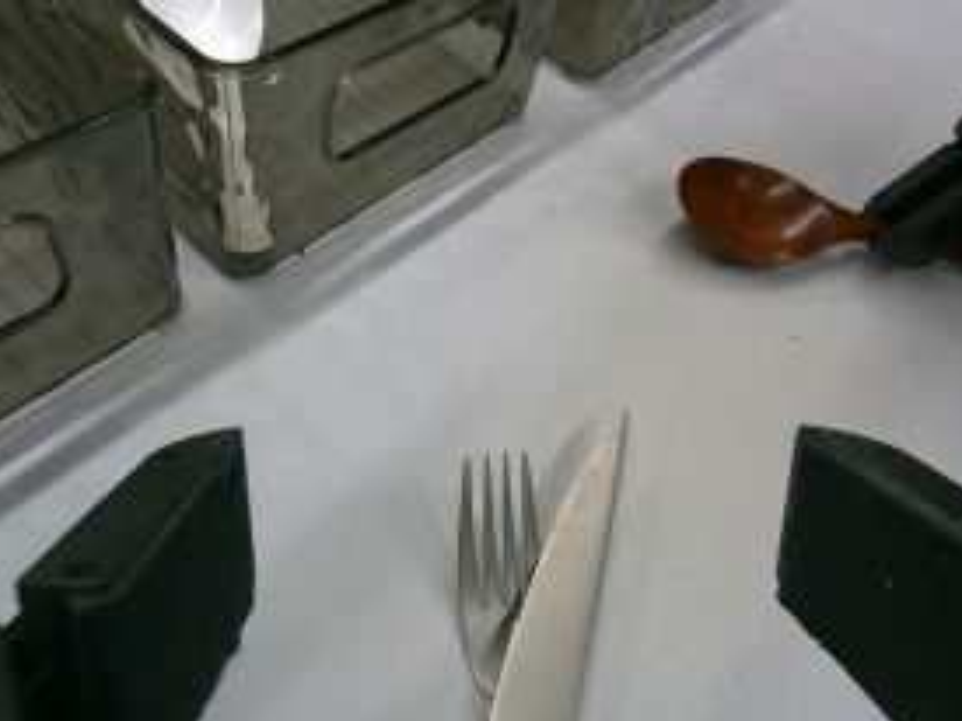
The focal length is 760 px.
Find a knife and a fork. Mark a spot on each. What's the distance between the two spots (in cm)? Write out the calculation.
Knife: pixel (536, 694), depth ≈ 18.8 cm
Fork: pixel (498, 568), depth ≈ 20.6 cm
Gap in the image plane ≈ 2.9 cm
Depth gap = 20.6 - 18.8 = 1.8 cm
Distance = sqrt(gap in the image plane^2 + depth gap^2) = sqrt(2.9^2 + 1.8^2) = 3.4 cm
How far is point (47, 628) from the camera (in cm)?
6.4
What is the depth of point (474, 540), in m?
0.208
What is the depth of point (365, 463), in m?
0.215
